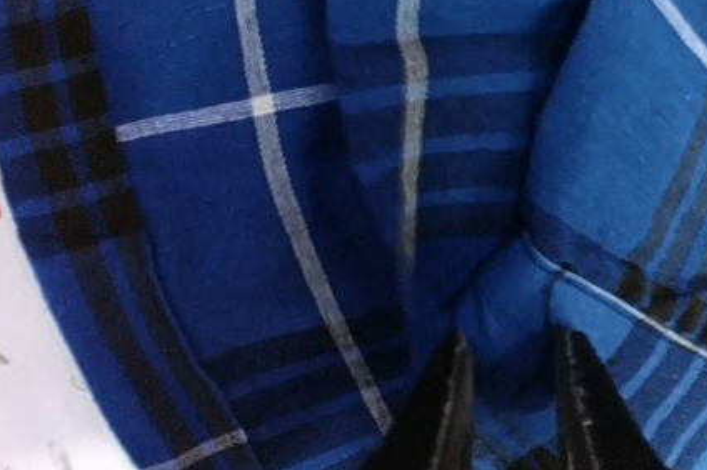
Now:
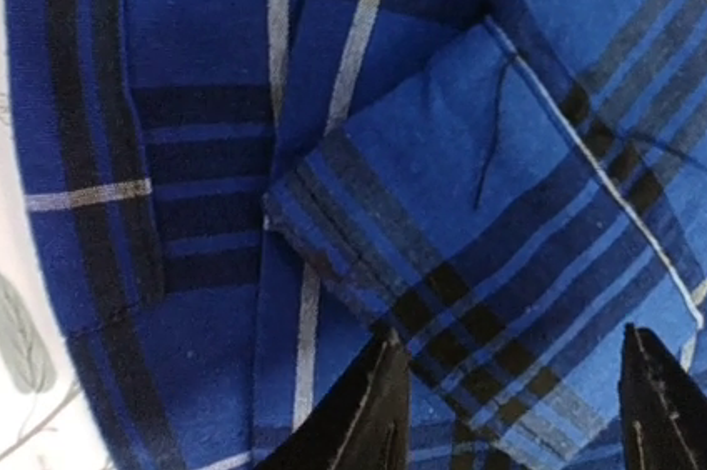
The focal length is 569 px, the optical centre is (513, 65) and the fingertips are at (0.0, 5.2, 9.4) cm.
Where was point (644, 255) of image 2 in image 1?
out of view
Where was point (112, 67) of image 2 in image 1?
[175, 349]
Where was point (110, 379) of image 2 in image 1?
out of view
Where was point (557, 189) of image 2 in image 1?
[626, 361]
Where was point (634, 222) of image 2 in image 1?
out of view
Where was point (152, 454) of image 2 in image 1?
out of view
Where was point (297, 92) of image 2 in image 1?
[354, 328]
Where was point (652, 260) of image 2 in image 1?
out of view
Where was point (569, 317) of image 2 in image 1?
[663, 456]
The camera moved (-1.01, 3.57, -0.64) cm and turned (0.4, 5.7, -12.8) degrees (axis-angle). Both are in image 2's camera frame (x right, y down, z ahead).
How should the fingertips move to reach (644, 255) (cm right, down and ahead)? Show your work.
Match in image 1: out of view, so can't triangulate
Depth ≈ 11.4 cm
Right of the camera ≈ 2.8 cm
Down from the camera ≈ 4.0 cm
Offset = (right, down, depth) - fingertips = (2.8, 4.0, 11.4) - (0.0, 5.2, 9.4) = (2.8, -1.2, 2.0) cm
Between the fingers? no
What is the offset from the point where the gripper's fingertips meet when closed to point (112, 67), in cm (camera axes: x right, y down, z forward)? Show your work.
Match in image 1: (175, 349)
Lens distortion: too large to triangulate
Depth ≈ 7.9 cm
Right of the camera ≈ -6.7 cm
Down from the camera ≈ 0.0 cm
Offset = (right, down, depth) - fingertips = (-6.7, 0.0, 7.9) - (0.0, 5.2, 9.4) = (-6.7, -5.2, -1.5) cm
Between the fingers? no
